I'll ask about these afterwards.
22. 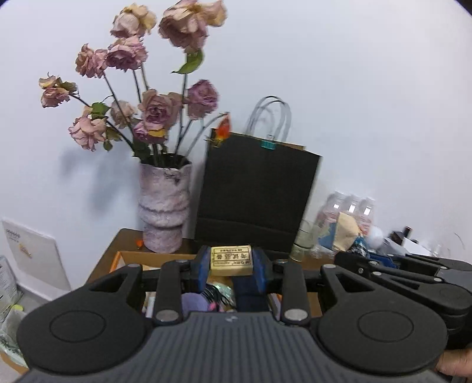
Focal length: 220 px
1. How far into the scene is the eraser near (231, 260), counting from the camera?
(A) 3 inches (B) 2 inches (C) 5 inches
(C) 5 inches
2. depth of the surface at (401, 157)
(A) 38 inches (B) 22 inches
(B) 22 inches
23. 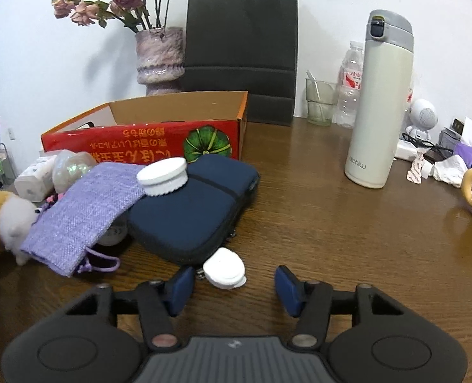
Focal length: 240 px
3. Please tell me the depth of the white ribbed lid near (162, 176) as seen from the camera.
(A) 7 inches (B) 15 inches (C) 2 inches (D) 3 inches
(A) 7 inches
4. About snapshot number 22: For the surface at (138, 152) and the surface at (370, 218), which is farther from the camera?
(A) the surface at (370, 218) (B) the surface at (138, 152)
(A) the surface at (370, 218)
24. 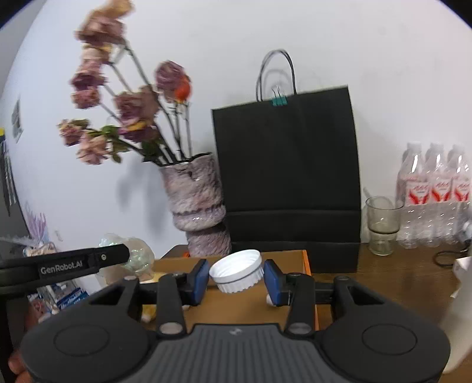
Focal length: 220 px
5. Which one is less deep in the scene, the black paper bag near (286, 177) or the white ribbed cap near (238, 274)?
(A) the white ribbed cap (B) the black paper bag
(A) the white ribbed cap
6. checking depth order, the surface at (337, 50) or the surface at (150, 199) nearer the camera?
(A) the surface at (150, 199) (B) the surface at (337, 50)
(B) the surface at (337, 50)
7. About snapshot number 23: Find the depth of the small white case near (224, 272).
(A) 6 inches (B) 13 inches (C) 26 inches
(A) 6 inches
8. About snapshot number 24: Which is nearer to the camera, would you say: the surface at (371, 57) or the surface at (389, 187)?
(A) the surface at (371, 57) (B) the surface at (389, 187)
(A) the surface at (371, 57)
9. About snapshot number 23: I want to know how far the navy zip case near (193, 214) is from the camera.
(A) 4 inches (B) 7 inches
(B) 7 inches
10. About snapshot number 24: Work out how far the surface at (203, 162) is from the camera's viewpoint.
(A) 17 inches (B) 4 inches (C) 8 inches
(A) 17 inches
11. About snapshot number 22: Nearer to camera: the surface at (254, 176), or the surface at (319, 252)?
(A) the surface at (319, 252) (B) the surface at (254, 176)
(B) the surface at (254, 176)
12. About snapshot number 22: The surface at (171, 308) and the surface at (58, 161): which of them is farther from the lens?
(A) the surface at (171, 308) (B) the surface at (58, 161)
(B) the surface at (58, 161)
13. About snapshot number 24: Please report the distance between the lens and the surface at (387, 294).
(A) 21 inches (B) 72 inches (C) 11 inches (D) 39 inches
(C) 11 inches
